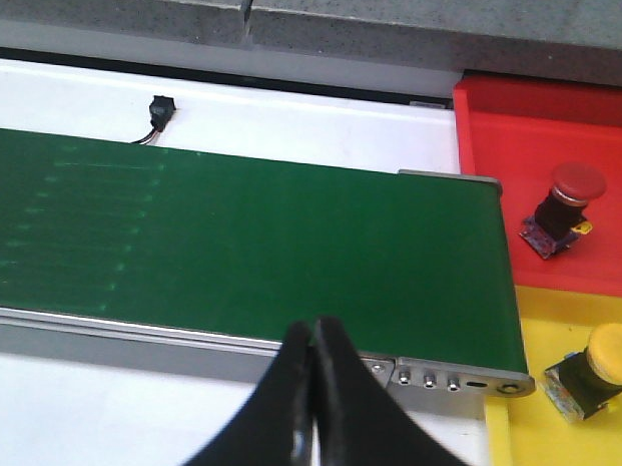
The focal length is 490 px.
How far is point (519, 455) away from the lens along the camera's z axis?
12.66 inches

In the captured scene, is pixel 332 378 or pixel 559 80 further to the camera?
pixel 559 80

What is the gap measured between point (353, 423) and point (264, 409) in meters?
0.014

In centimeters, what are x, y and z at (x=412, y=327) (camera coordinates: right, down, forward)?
(6.1, 5.7, 30.0)

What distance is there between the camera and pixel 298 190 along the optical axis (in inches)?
14.18

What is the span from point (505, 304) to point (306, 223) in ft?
0.453

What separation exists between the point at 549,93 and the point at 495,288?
282 millimetres

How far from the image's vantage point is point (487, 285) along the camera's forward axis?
0.320 meters

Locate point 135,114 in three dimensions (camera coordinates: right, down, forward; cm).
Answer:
(-18.0, -12.1, 50.6)

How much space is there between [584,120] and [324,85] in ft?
0.910

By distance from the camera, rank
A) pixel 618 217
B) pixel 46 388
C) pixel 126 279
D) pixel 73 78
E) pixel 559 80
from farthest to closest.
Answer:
1. pixel 73 78
2. pixel 559 80
3. pixel 618 217
4. pixel 46 388
5. pixel 126 279

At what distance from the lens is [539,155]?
497 mm

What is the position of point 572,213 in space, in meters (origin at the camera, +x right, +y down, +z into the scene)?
(0.200, -0.015, 0.380)

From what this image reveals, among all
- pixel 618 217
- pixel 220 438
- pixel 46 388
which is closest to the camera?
pixel 220 438

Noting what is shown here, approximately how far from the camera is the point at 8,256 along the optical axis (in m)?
0.317

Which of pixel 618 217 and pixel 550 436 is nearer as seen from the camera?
pixel 550 436

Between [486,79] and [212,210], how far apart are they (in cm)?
32.0

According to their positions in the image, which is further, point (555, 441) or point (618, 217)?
point (618, 217)

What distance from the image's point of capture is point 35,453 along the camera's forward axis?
31.6cm

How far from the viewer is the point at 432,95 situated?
0.536 metres

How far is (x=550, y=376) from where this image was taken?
0.341 m

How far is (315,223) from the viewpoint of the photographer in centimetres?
34.3

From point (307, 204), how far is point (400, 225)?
0.067 m
